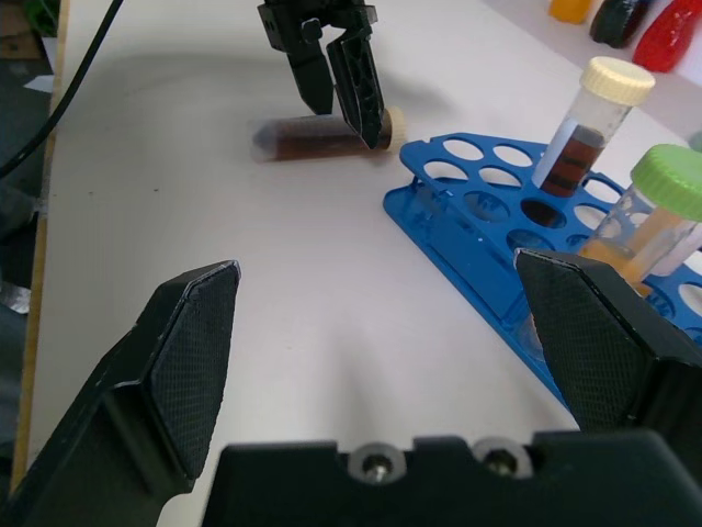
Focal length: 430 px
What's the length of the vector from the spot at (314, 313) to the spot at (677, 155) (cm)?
17.1 cm
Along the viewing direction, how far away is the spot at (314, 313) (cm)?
22.6 cm
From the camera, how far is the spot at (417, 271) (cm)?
26.2 cm
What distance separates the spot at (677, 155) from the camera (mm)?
168 mm
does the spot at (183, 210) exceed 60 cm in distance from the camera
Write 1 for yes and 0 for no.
0
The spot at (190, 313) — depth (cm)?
7.4 cm
